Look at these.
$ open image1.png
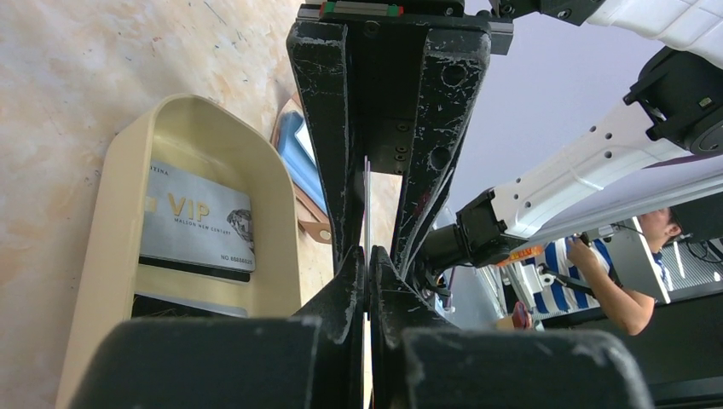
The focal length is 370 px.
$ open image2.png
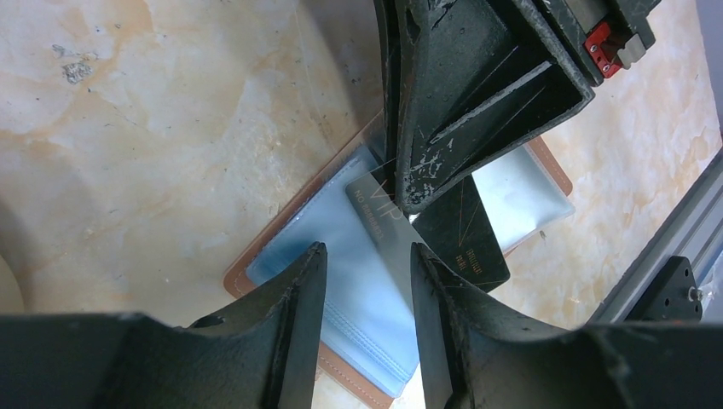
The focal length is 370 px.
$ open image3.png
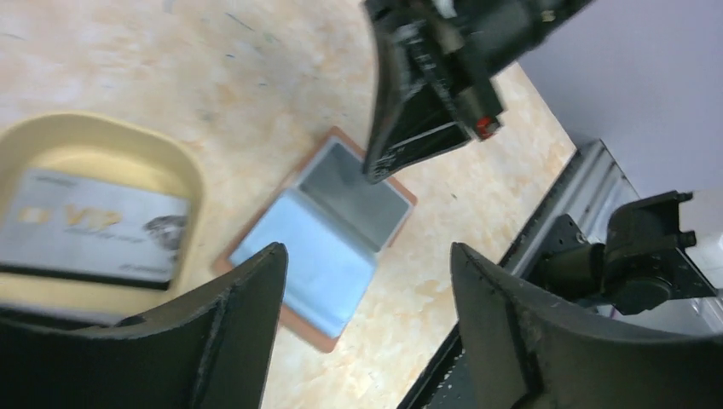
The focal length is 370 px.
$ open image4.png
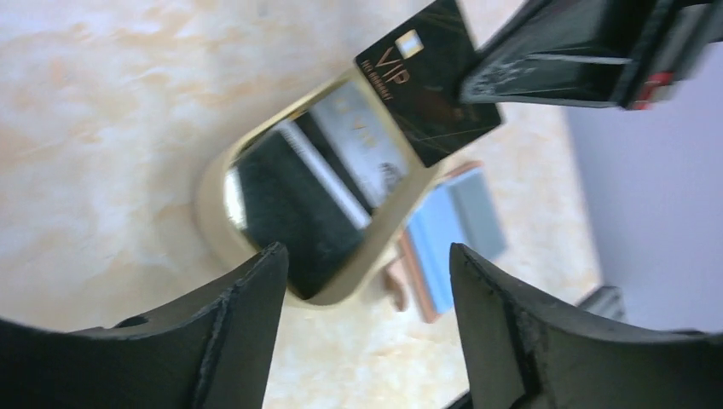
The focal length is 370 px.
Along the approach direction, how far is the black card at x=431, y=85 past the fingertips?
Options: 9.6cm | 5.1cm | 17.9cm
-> 9.6cm
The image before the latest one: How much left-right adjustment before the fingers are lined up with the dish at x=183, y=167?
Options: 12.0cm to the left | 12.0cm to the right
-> 12.0cm to the left
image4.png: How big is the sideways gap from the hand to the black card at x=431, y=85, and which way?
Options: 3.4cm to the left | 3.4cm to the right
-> 3.4cm to the right
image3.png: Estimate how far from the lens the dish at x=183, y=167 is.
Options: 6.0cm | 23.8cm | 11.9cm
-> 23.8cm
